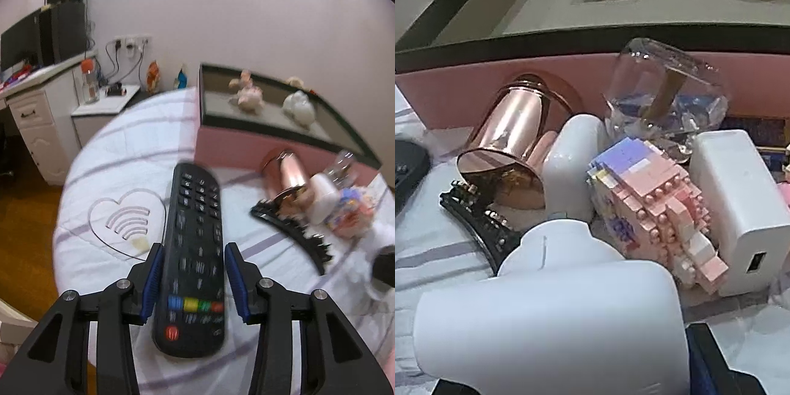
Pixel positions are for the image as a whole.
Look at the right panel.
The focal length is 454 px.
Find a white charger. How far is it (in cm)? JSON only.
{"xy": [741, 212], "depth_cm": 14.1}
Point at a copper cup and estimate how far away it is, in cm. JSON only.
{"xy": [514, 146], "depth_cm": 18.9}
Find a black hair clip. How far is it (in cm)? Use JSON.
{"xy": [480, 218], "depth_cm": 20.3}
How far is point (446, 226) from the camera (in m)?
0.22
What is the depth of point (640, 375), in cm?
9.0
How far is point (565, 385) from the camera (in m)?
0.09
